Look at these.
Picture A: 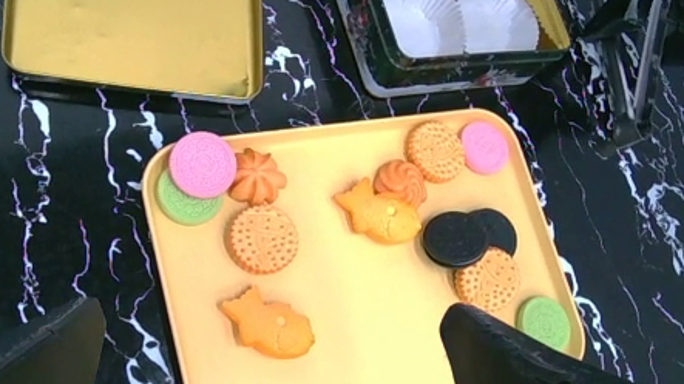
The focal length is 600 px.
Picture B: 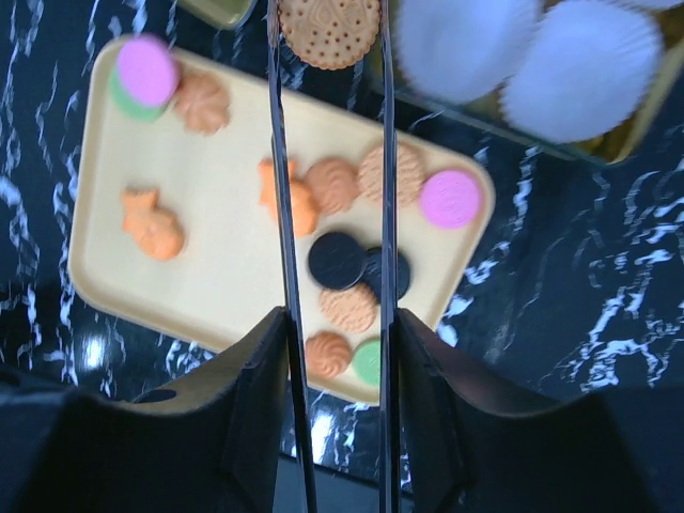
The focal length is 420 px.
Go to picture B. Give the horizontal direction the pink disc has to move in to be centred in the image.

Left.

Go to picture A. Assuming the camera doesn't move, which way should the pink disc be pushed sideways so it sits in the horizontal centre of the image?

Right.

